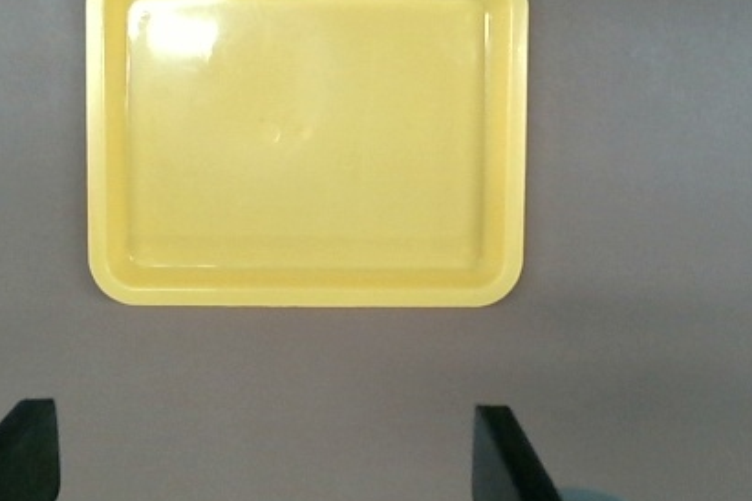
[request] how far r the fingers from the yellow tray at (x=306, y=132)
[reply] 0.41 m
